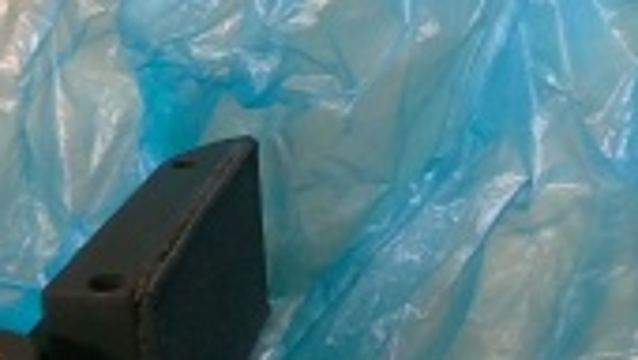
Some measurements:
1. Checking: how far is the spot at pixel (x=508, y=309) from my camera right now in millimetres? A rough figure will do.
105 mm
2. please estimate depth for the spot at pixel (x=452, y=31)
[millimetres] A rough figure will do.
121 mm
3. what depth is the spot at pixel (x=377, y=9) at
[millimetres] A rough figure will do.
122 mm
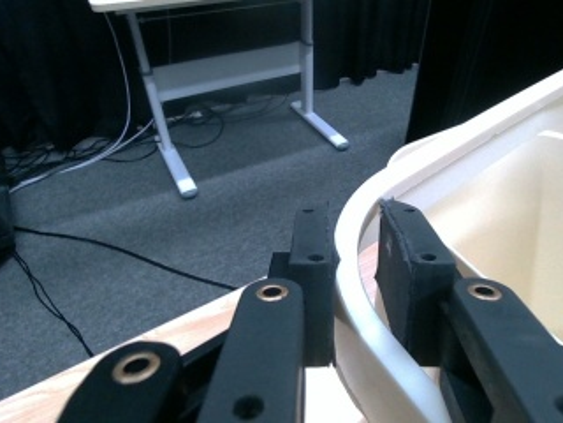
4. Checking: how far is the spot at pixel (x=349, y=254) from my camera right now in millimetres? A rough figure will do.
92 mm
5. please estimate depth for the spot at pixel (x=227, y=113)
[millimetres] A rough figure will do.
2075 mm
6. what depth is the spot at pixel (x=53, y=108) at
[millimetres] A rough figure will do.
1735 mm
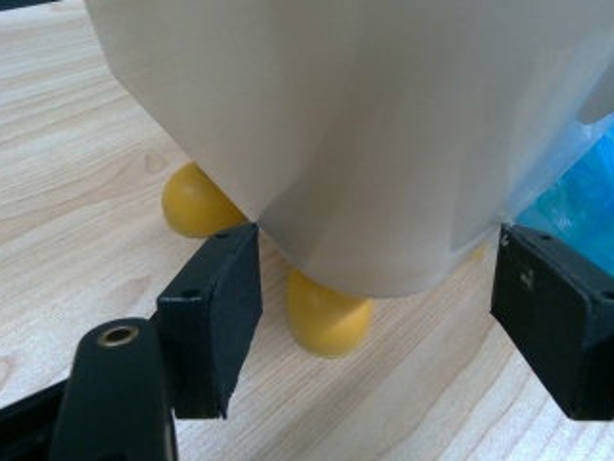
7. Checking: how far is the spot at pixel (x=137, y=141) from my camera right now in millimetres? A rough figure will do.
223 mm
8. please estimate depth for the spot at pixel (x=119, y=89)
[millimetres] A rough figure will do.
248 mm
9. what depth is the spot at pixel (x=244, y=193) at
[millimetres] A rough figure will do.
86 mm
